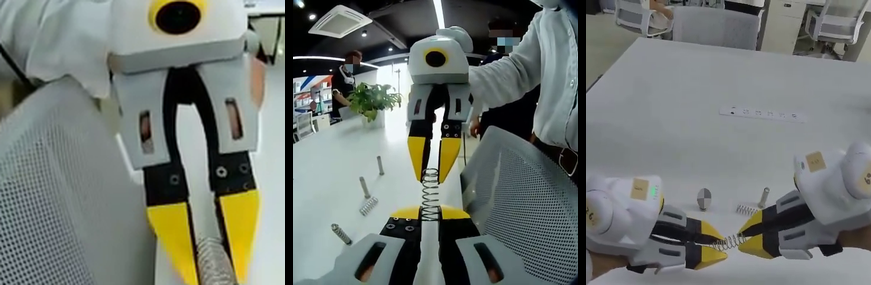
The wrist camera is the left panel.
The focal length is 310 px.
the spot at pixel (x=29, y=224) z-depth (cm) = 22
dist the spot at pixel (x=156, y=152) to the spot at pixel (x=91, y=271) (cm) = 15
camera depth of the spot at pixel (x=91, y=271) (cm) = 25
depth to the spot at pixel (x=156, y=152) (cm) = 16
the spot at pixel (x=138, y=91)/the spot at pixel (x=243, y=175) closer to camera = spot at pixel (x=243, y=175)
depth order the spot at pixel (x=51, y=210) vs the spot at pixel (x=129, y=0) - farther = spot at pixel (x=51, y=210)
